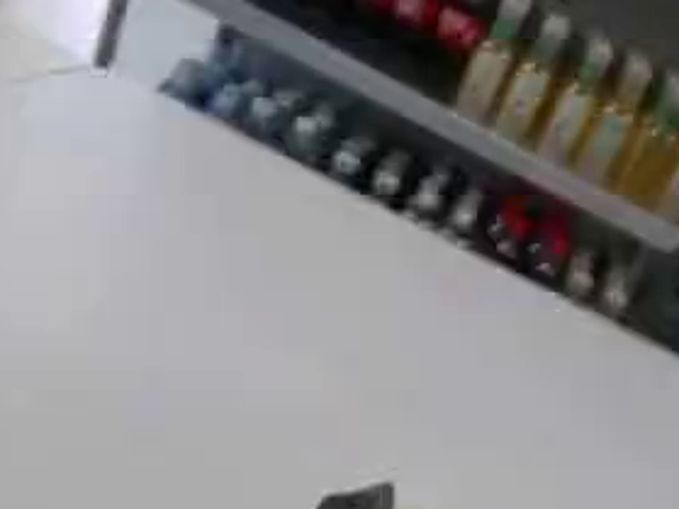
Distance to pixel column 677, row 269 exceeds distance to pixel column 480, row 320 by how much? 71.2 centimetres
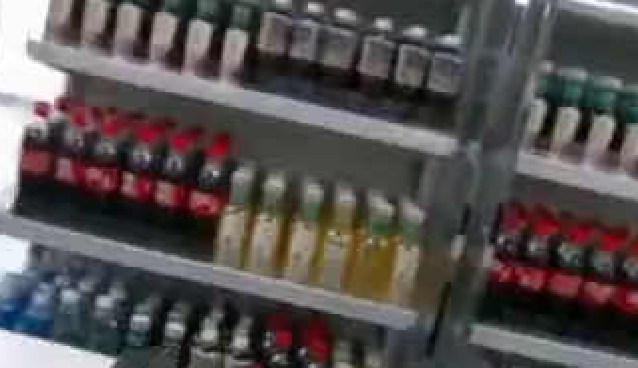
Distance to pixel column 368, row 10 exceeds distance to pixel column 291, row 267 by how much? 26.9 centimetres
